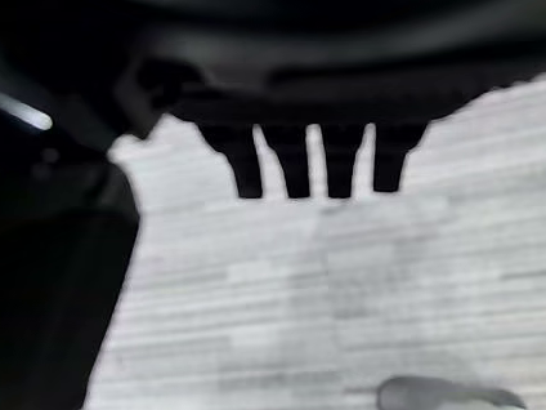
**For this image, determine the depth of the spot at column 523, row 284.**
roughly 0.474 meters

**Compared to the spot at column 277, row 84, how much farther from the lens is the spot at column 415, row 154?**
roughly 0.502 meters

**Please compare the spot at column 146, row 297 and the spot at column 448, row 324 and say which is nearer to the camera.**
the spot at column 448, row 324

